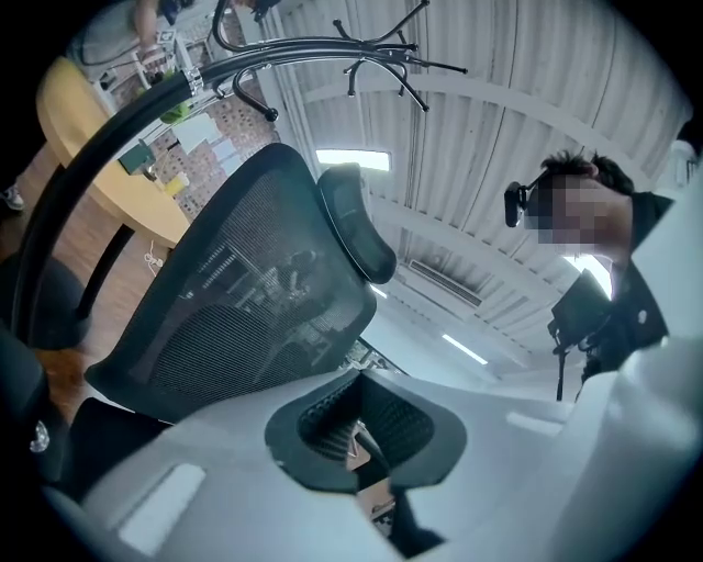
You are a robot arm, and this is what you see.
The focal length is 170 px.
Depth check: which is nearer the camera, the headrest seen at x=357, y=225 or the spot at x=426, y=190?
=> The headrest seen at x=357, y=225.
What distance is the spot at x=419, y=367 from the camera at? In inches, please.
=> About 139.3 inches.
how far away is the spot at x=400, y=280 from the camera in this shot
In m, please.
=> About 3.270 meters.
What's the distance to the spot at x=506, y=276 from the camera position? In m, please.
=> About 1.629 meters.
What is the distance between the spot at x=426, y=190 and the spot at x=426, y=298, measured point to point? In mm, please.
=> About 2029 millimeters.
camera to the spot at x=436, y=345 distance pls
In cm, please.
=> About 377.8 centimeters.
